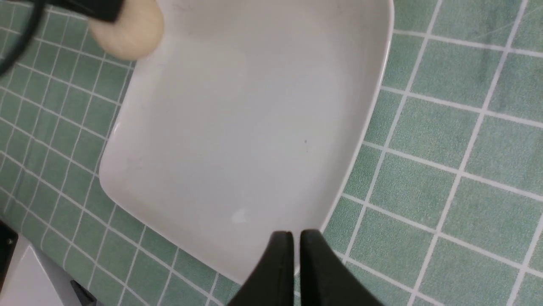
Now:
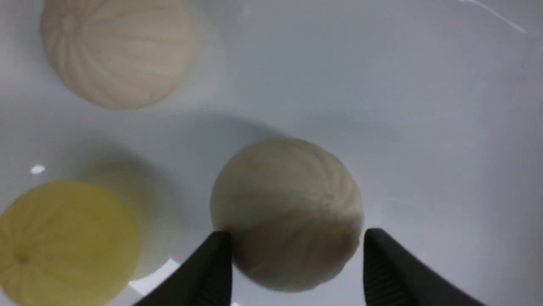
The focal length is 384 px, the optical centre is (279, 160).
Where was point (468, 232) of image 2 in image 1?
[343, 98]
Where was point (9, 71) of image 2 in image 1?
[142, 89]
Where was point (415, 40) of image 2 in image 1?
[303, 19]
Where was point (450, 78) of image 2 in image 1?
[321, 30]
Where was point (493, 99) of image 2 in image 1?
[340, 32]
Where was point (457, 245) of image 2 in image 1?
[340, 107]
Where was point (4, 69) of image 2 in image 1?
[140, 88]
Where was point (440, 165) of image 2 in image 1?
[325, 70]
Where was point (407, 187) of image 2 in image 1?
[313, 86]
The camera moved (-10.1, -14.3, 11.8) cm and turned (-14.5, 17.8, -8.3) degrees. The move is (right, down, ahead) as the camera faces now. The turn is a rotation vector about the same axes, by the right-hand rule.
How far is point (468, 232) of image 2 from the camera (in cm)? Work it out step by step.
Same point in image 1: (343, 98)
Lens distortion: small
Corrected for the turn = (343, 98) rotated by (14.5, -17.8, 8.3) degrees = (239, -6)
Shift in y = -6 - 232 = -238 px
Pixels from centre = -6 - 160 = -166 px
Depth = (focal length · move down - pixels from centre · move ahead) / shift = (384 · (-14.3) - (-166) · 11.8) / (-238) = (-5491.2 - (-1958.8)) / (-238) = -3532.4 / (-238) = 14.8 cm
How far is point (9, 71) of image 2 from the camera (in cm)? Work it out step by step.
Same point in image 1: (142, 89)
Lens distortion: small
Corrected for the turn = (142, 89) rotated by (14.5, -17.8, 8.3) degrees = (-15, -81)
Shift in y = -81 - 71 = -152 px
Pixels from centre = -81 - 160 = -241 px
Depth = (focal length · move down - pixels from centre · move ahead) / shift = (384 · (-14.3) - (-241) · 11.8) / (-152) = (-5491.2 - (-2843.8)) / (-152) = -2647.4 / (-152) = 17.4 cm
